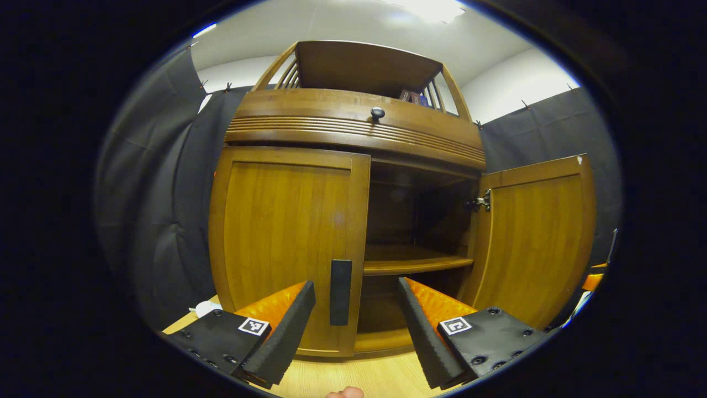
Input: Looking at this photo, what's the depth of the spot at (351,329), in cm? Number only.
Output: 26.2
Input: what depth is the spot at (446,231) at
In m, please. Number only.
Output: 0.485
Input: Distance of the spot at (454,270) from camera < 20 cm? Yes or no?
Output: no
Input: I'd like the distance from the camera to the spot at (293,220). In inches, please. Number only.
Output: 10.7
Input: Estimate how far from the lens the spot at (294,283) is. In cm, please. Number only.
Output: 26.5
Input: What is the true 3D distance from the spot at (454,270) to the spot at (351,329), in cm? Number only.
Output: 33.6
